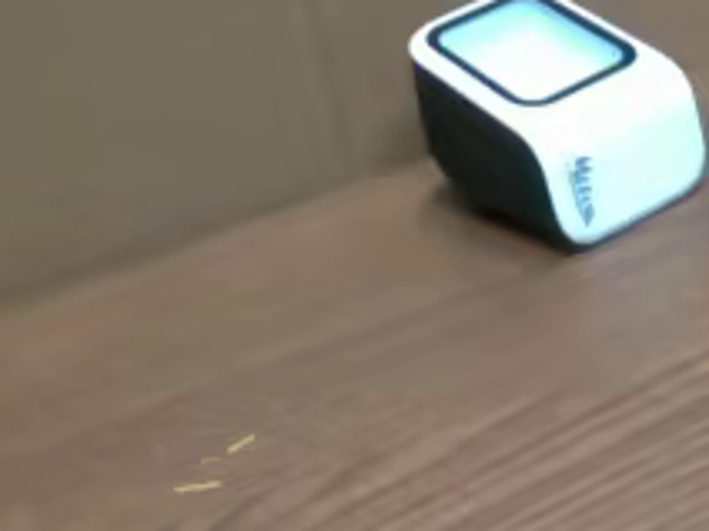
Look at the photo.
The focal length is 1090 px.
Operator: Check whether the point at [138, 342] lies at a greater depth than the point at [349, 395]. (yes/no)
Robot: Yes.
Operator: Check whether the point at [586, 359] lies at a greater depth than the point at [493, 292]. (yes/no)
Robot: No.
Operator: Check whether the point at [603, 101] lies at a greater depth than the point at [85, 509]. (yes/no)
Robot: Yes.
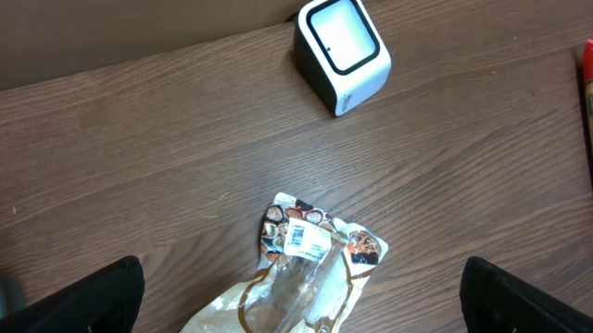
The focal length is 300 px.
Operator: Check whether the point at [367, 72] lies at a greater depth than the point at [217, 35]. (yes/no)
Robot: No.
Operator: Check whether the point at [528, 56] lies at a greater depth than the point at [496, 253]. (yes/no)
Robot: Yes.
